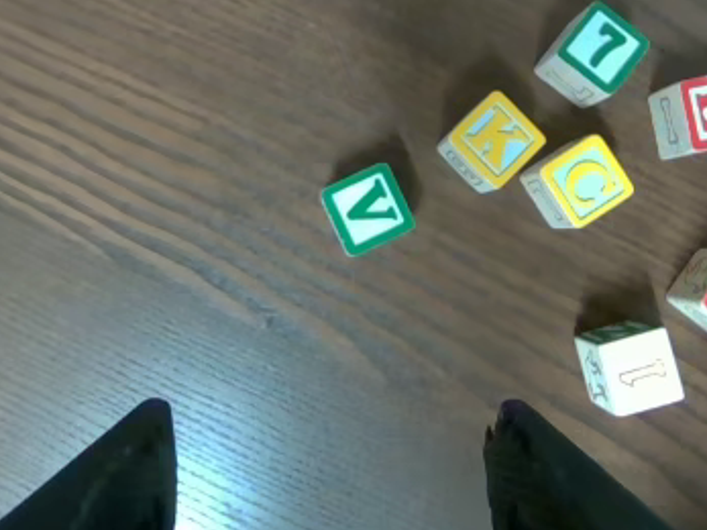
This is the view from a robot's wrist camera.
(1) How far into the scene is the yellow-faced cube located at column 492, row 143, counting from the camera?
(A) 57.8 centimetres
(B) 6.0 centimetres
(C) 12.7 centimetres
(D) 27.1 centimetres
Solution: D
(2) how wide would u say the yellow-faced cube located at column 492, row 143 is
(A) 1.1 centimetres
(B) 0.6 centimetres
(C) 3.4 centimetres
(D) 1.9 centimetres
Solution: C
